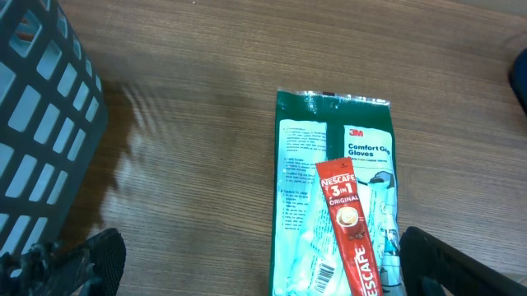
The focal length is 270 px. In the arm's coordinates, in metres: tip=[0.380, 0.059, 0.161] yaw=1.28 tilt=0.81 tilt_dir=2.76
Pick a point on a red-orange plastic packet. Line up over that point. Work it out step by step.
Red-orange plastic packet: at (335, 169)
Spot straight below the gripper: (245, 245)
Error right in the picture ≈ 0.076 m
Error up in the picture ≈ 0.064 m
Picture right, in the arm's axes = (cos(yaw), sin(yaw)) = (cos(1.28), sin(1.28)) = (0.287, 0.958)
Picture up, in the arm's axes = (-sin(yaw), cos(yaw)) = (-0.958, 0.287)
Move = error right × picture right + error up × picture up = 0.076 × (0.287, 0.958) + 0.064 × (-0.958, 0.287) = (-0.040, 0.091) m
Target = tip + move = (0.380, 0.059) + (-0.040, 0.091) = (0.340, 0.150) m
Distance to move = √((-0.040)² + 0.091²) = 0.099 m
Lined up already (within 0.02 m)? 0.099 ≥ 0.02, so no
